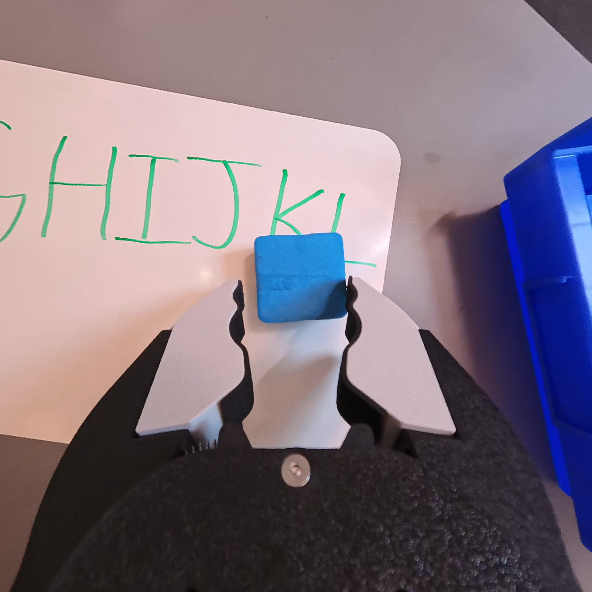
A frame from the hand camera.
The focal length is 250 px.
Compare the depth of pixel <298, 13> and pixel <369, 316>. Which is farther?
pixel <298, 13>
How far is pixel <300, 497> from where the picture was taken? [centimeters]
4.6 cm
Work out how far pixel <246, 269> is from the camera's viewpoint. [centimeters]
16.0 cm
